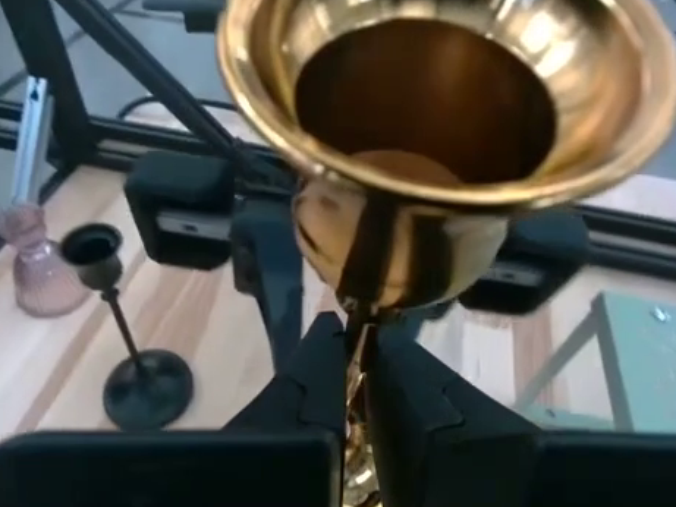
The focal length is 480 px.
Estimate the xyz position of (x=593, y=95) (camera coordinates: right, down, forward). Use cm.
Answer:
(4.2, -2.6, 8.0)

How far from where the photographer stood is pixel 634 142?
0.066 metres

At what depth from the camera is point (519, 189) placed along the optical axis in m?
0.060

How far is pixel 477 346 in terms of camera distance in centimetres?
41.4

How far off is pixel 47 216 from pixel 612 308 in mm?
502

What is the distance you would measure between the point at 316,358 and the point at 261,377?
31.4 centimetres

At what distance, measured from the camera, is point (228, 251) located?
0.180 m

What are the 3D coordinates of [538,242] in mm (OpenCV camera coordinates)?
(69, -4, 167)

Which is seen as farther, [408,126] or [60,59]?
[60,59]

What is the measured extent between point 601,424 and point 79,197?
0.533 meters

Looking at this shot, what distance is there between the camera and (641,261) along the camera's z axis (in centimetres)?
48.1

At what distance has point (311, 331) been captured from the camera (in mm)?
92

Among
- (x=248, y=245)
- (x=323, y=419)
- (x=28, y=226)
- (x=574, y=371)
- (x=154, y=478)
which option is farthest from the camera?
(x=574, y=371)

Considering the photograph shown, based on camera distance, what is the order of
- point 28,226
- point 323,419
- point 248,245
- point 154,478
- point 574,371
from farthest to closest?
point 574,371
point 28,226
point 248,245
point 323,419
point 154,478

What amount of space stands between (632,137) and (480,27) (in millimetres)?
37

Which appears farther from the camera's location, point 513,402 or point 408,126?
point 513,402

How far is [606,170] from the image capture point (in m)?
0.064

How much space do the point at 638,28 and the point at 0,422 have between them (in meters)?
0.424

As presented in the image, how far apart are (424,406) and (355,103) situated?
0.194ft

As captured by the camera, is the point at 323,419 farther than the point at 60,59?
No

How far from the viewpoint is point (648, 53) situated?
0.246 feet

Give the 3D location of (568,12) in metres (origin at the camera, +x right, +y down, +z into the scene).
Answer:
(0.040, -0.042, 0.084)

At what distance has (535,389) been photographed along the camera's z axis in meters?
0.382
